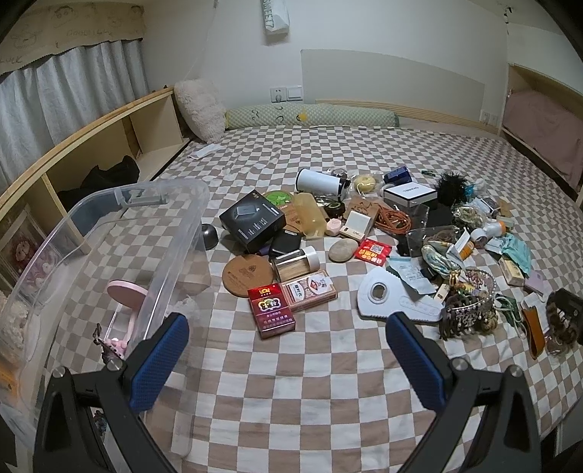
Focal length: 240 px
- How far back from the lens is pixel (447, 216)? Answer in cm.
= 49.9
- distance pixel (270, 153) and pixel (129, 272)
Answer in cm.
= 64.6
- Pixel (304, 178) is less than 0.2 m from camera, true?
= nope
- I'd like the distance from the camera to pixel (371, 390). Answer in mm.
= 260
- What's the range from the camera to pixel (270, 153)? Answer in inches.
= 33.6
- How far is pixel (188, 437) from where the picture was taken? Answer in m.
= 0.198
